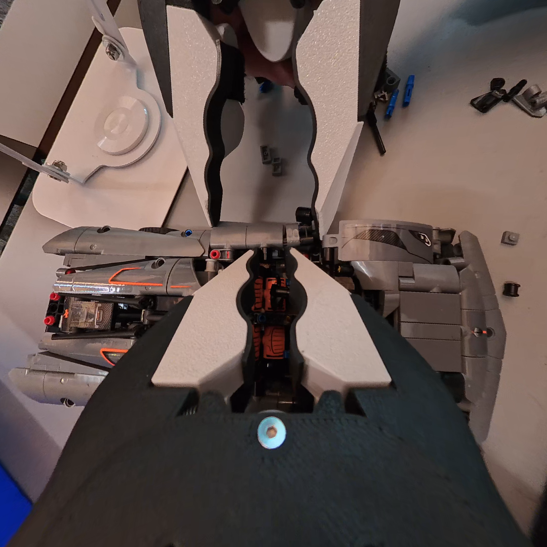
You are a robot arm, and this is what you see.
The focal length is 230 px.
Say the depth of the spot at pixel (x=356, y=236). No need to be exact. 0.13 m
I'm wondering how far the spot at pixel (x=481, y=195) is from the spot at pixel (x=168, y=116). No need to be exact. 0.28 m
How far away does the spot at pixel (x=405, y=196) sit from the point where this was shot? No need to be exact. 0.18 m
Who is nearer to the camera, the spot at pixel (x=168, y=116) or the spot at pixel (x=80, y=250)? the spot at pixel (x=80, y=250)
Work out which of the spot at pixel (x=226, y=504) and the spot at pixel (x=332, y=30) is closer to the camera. the spot at pixel (x=226, y=504)
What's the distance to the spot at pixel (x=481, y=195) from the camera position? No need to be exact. 0.17 m
